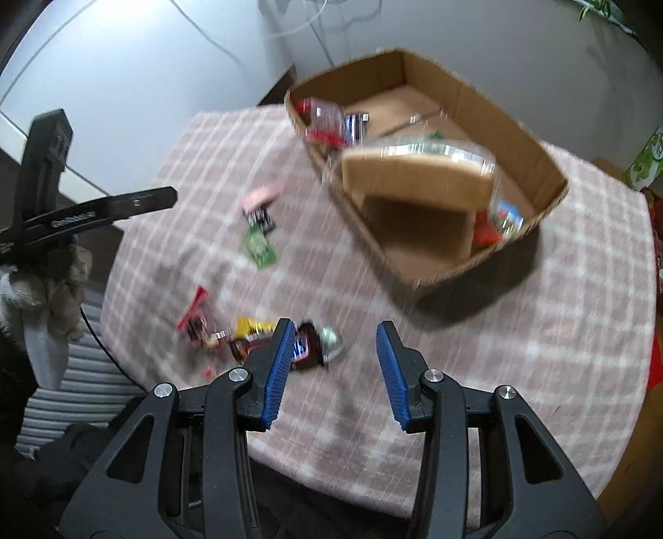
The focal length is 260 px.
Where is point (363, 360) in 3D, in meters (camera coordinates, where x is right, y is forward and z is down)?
(0.024, 0.192, 0.078)

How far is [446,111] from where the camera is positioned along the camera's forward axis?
238mm

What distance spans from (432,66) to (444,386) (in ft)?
0.995

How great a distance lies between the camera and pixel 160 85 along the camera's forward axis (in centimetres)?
31.6

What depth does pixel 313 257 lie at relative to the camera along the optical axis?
23.5 centimetres

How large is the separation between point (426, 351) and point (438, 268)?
0.067 metres

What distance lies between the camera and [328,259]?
230mm

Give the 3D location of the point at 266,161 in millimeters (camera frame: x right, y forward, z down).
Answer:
(-82, 294, -125)

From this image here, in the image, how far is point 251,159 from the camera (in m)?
0.304

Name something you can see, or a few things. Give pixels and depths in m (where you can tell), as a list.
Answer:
- green packet [260, 246]: 0.249 m
- bread pack [414, 177]: 0.153 m
- dark bar [305, 346]: 0.192 m
- pink-and-black packet [260, 212]: 0.258 m
- checked tablecloth [579, 310]
- cardboard box [555, 194]

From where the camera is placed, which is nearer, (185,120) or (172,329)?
(172,329)

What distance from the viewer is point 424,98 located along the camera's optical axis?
25.6cm

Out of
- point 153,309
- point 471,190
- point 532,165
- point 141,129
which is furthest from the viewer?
point 141,129

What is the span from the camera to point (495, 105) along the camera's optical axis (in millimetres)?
166

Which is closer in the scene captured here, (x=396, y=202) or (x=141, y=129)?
(x=396, y=202)

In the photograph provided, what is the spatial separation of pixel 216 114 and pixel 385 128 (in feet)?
1.073

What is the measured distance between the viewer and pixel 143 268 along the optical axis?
0.988ft

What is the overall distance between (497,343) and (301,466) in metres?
0.194
